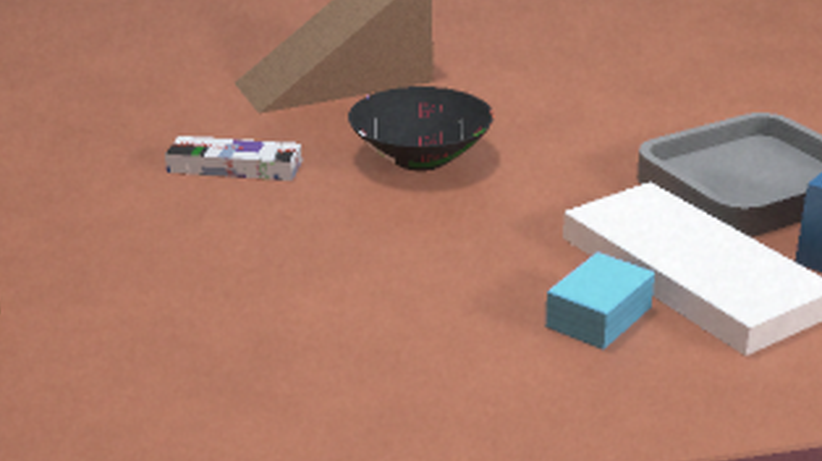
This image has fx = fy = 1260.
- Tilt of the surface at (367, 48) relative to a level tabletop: 90 deg
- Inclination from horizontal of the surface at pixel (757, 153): 0 deg
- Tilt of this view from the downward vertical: 61 deg
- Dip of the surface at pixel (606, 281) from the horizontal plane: 0 deg
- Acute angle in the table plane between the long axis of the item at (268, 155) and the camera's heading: 80 deg
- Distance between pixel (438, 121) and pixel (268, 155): 13.3 centimeters
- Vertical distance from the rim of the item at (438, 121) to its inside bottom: 3.2 centimeters
